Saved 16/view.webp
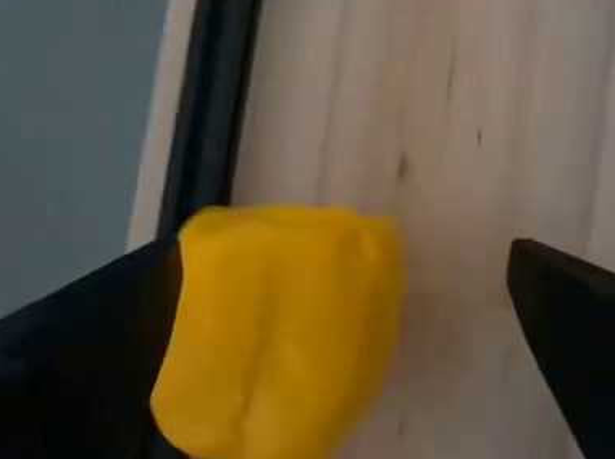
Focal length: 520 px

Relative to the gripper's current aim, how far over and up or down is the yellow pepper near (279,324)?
1.8 centimetres left, 2.6 centimetres down
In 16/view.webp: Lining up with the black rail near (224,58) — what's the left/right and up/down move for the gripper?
4.3 centimetres left, 2.9 centimetres up
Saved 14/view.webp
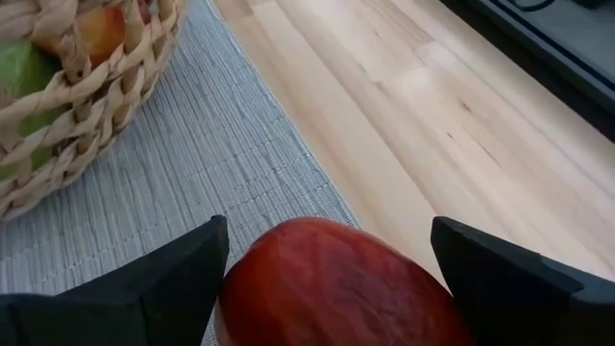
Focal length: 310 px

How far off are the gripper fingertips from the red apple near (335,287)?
approx. 3.2 centimetres
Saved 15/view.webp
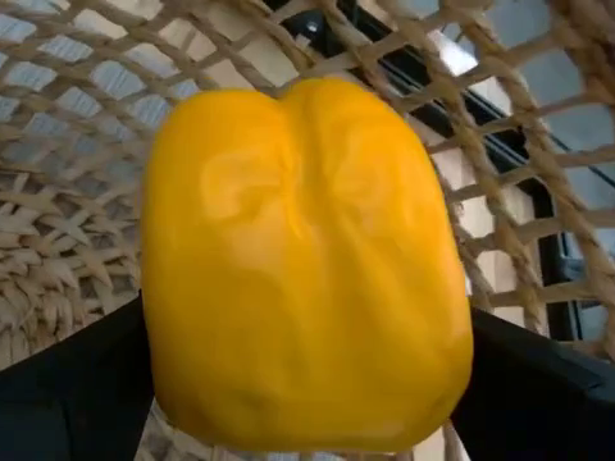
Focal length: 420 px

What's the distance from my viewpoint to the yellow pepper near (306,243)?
approx. 7.4 centimetres
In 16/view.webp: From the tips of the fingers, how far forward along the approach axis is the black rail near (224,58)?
approx. 10.7 centimetres
